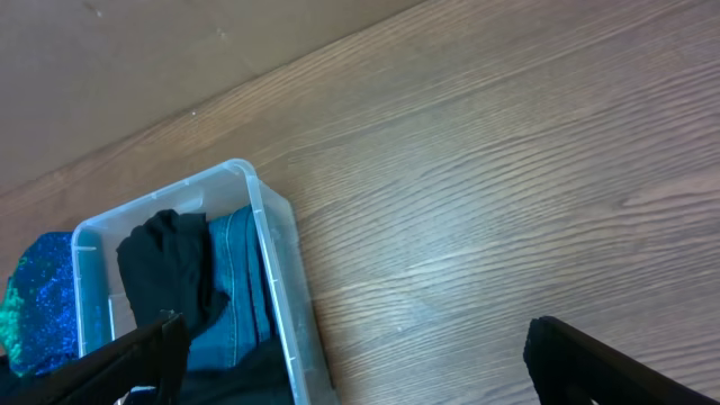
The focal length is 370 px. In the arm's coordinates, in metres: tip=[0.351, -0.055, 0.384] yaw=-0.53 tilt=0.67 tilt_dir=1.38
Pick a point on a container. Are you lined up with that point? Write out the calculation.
Container: at (226, 187)
Where the gripper would land if lowered vertically: (436, 287)
Gap right in the image ≈ -0.252 m
Gap up in the image ≈ 0.122 m
Image right, in the arm's axes = (cos(yaw), sin(yaw)) = (cos(-0.53), sin(-0.53)) = (0.863, -0.506)
Image up, in the arm's axes = (-sin(yaw), cos(yaw)) = (0.506, 0.863)
Move = gap right × image right + gap up × image up = -0.252 × (0.863, -0.506) + 0.122 × (0.506, 0.863) = (-0.156, 0.233) m
Target = tip + move = (0.351, -0.055) + (-0.156, 0.233) = (0.195, 0.178) m
Length of the move = √((-0.156)² + 0.233²) = 0.280 m
Lined up (within 0.02 m)? 0.280 ≥ 0.02, so no
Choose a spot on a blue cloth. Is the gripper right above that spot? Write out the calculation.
Blue cloth: at (243, 327)
Where the gripper would land if lowered vertically: (436, 287)
Gap right in the image ≈ -0.234 m
Gap up in the image ≈ -0.053 m
Image right, in the arm's axes = (cos(yaw), sin(yaw)) = (cos(-0.53), sin(-0.53)) = (0.863, -0.506)
Image up, in the arm's axes = (-sin(yaw), cos(yaw)) = (0.506, 0.863)
Move = gap right × image right + gap up × image up = -0.234 × (0.863, -0.506) + (-0.053) × (0.506, 0.863) = (-0.229, 0.073) m
Target = tip + move = (0.351, -0.055) + (-0.229, 0.073) = (0.122, 0.018) m
Length of the move = √((-0.229)² + 0.073²) = 0.240 m
Lined up (within 0.02 m)? 0.240 ≥ 0.02, so no
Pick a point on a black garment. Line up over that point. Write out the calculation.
Black garment: at (165, 251)
Where the gripper would land if lowered vertically: (436, 287)
Gap right in the image ≈ -0.321 m
Gap up in the image ≈ 0.040 m
Image right, in the arm's axes = (cos(yaw), sin(yaw)) = (cos(-0.53), sin(-0.53)) = (0.863, -0.506)
Image up, in the arm's axes = (-sin(yaw), cos(yaw)) = (0.506, 0.863)
Move = gap right × image right + gap up × image up = -0.321 × (0.863, -0.506) + 0.040 × (0.506, 0.863) = (-0.257, 0.197) m
Target = tip + move = (0.351, -0.055) + (-0.257, 0.197) = (0.094, 0.142) m
Length of the move = √((-0.257)² + 0.197²) = 0.324 m
Lined up to begin with (within 0.02 m)? 0.324 ≥ 0.02, so no
